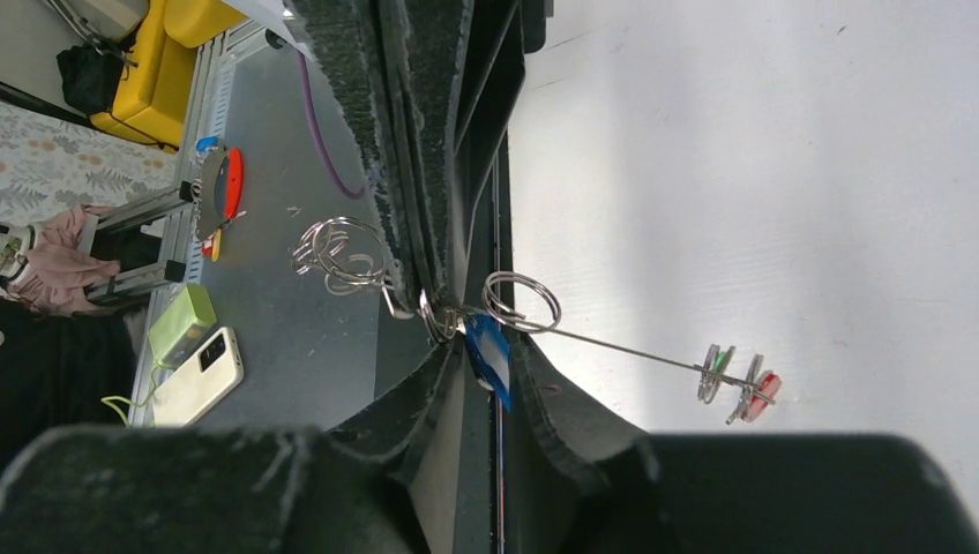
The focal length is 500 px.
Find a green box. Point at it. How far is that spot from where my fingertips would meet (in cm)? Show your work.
Where the fingertips would meet: pixel (486, 341), depth ~ 14.9 cm
Green box: pixel (178, 331), depth ~ 63.7 cm
Forward = object depth - fingertip depth = 63.7 - 14.9 = 48.8 cm
Right of the fingertips ~ -40.1 cm
Down from the fingertips ~ 4.7 cm
Straight-line distance = sqrt(forward**2 + right**2 + down**2) = sqrt(48.8**2 + (-40.1)**2 + 4.7**2) = 63.3 cm
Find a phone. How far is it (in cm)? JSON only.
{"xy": [202, 381], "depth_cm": 61.3}
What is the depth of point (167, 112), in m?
2.106
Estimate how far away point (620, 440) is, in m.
0.070
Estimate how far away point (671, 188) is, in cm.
39.5
